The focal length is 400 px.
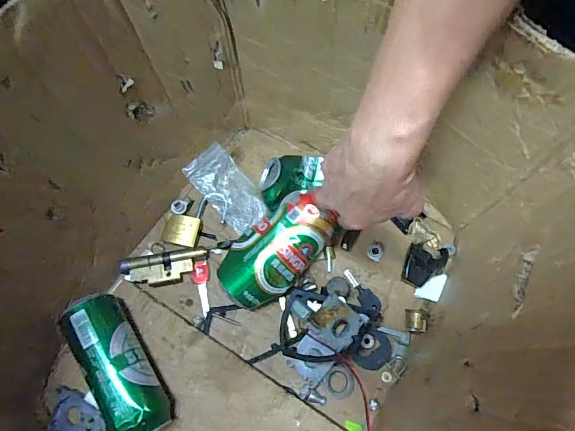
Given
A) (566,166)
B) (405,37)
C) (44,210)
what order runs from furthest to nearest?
(44,210)
(566,166)
(405,37)

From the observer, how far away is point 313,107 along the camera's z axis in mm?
519

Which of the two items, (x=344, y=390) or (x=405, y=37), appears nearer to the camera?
(x=405, y=37)

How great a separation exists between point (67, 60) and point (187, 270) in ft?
0.923

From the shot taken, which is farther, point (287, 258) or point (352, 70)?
point (287, 258)

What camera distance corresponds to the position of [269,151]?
0.603 m

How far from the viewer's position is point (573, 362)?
0.199m

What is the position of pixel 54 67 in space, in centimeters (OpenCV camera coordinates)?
(-19.6, -12.5, 33.3)

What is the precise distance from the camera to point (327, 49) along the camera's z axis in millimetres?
401

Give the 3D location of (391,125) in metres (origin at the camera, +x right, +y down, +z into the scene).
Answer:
(0.072, -0.062, 0.273)

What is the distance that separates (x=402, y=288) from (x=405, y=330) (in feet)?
0.177

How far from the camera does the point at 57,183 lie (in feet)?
1.290

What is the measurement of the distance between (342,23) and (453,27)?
149 millimetres

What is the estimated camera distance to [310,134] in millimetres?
573

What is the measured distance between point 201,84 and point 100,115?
0.131 m

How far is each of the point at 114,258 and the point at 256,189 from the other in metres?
0.212

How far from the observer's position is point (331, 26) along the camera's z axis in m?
0.368

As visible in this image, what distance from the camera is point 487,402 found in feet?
0.871

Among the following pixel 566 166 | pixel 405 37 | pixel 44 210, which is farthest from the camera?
pixel 44 210

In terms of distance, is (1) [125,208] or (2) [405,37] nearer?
(2) [405,37]

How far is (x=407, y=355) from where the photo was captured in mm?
496

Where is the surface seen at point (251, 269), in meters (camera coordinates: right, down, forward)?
(-0.043, 0.065, 0.472)

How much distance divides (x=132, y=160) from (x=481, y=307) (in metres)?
0.416
